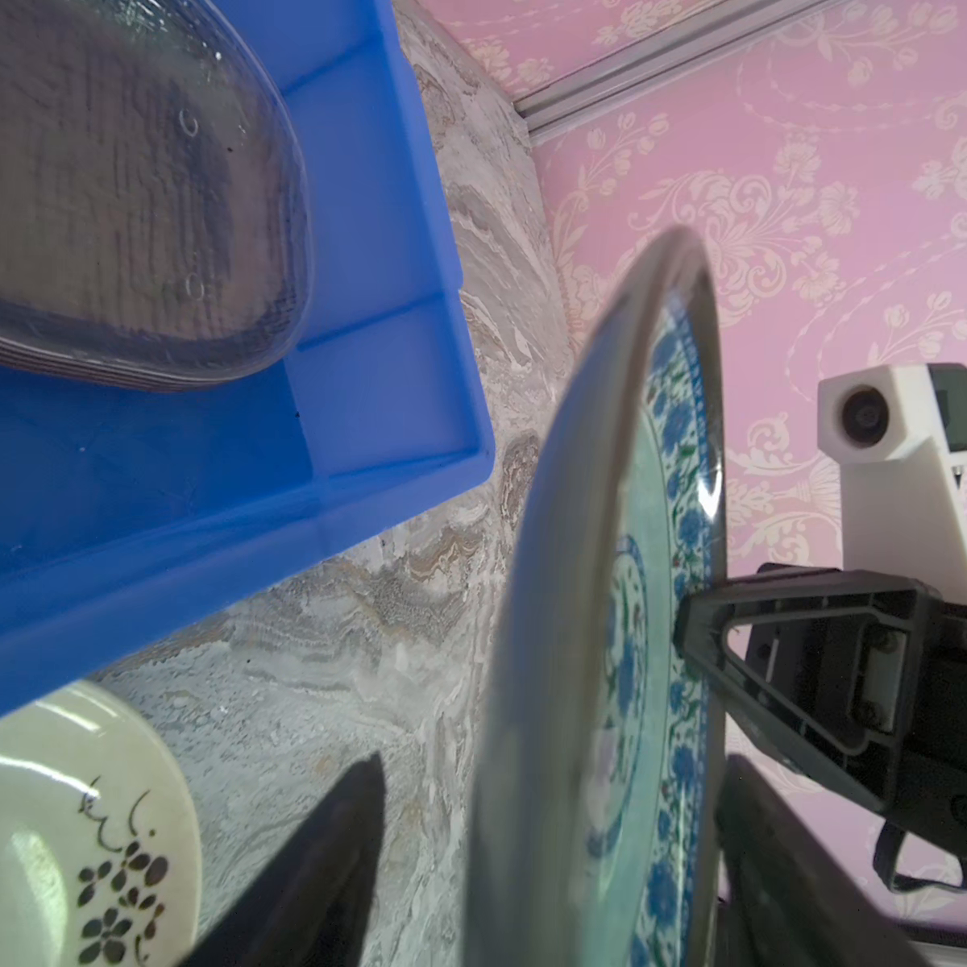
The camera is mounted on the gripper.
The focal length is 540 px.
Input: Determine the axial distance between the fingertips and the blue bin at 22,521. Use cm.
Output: 7.7
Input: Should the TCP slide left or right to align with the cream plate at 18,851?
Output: left
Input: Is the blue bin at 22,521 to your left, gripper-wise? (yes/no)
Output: yes
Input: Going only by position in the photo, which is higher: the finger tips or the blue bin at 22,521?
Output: the blue bin at 22,521
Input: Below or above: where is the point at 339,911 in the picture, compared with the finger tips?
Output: below
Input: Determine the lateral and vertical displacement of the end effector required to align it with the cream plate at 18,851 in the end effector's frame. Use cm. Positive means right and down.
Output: (-15.1, 7.0)
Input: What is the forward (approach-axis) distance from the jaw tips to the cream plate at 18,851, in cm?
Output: 2.9
